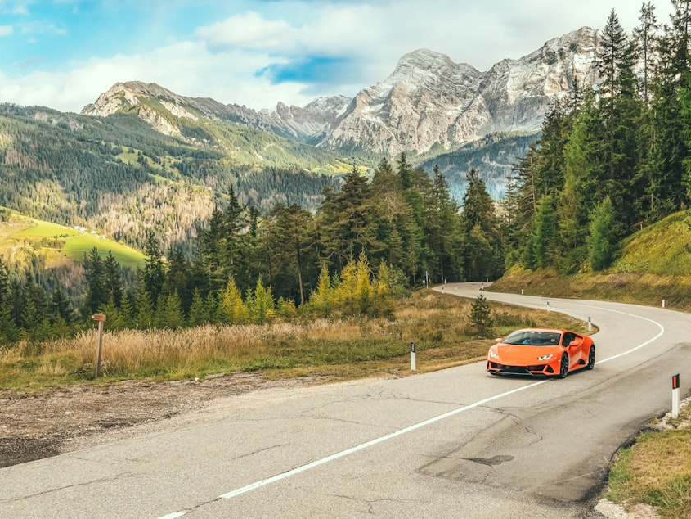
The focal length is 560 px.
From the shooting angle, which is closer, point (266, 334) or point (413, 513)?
point (413, 513)

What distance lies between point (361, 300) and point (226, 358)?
1002 inches

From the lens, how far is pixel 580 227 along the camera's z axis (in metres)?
61.3

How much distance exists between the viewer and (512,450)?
27.1 ft

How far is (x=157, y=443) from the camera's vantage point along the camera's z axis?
8.83m

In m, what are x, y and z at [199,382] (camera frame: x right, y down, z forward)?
(-4.05, 3.42, 15.66)

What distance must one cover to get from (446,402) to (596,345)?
15244 millimetres

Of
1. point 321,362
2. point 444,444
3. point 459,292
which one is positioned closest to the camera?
point 444,444

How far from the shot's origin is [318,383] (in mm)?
15384

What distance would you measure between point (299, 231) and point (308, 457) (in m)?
61.4

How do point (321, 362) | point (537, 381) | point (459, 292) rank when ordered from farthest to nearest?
point (459, 292)
point (321, 362)
point (537, 381)

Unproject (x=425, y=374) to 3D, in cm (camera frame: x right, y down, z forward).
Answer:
(237, 339, 1635)

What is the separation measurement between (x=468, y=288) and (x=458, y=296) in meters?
19.4

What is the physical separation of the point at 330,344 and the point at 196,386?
1091 cm

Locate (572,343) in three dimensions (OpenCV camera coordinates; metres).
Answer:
(6.71, 2.49, 16.23)

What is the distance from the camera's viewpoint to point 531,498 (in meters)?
6.31

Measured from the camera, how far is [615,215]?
5930 centimetres

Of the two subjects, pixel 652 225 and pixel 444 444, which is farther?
pixel 652 225

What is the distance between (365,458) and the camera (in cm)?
777

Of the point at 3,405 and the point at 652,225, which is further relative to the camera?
the point at 652,225

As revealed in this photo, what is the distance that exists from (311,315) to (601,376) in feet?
88.7

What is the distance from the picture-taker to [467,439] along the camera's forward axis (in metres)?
8.84

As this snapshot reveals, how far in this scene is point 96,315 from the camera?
49.1 feet
